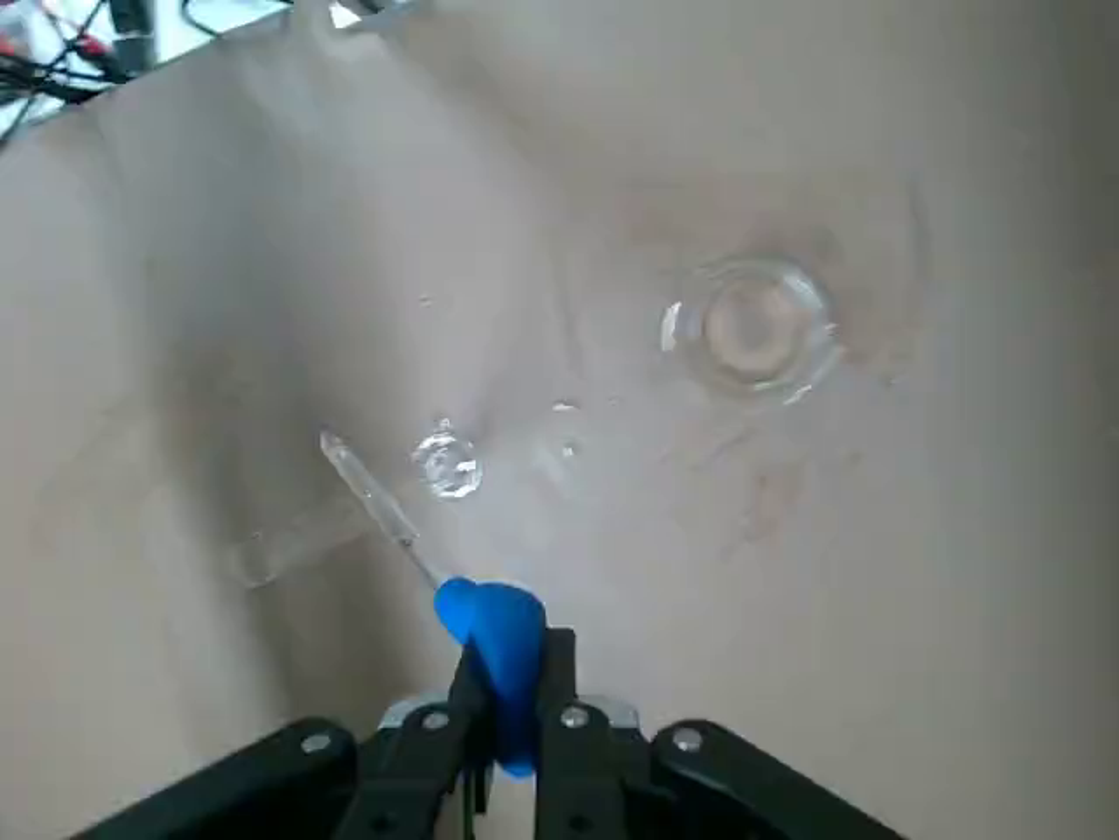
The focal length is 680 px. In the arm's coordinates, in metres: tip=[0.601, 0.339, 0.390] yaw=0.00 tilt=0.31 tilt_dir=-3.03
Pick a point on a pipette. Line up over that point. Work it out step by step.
Pipette: pixel (458, 587)
Going straight down, the gripper lands at: (705, 420)
Error right in the picture ≈ -0.012 m
Error up in the picture ≈ 0.019 m (measured parallel to the ground, though from here the point appears below the landing spot)
Picture right, in the arm's axes = (cos(yaw), sin(yaw)) = (cos(0.00), sin(0.00)) = (1.000, 0.000)
Picture up, in the arm's axes = (-sin(yaw), cos(yaw)) = (0.000, 1.000)
Move = error right * picture right + error up * picture up = -0.012 * (1.000, 0.000) + 0.019 * (0.000, 1.000) = (-0.012, 0.019) m
Goal = tip + move = (0.601, 0.339) + (-0.012, 0.019) = (0.589, 0.358) m
Distance to move = sqrt((-0.012)^2 + 0.019^2) = 0.022 m
Already lined up (within 0.02 m)? 0.022 >= 0.02, so no
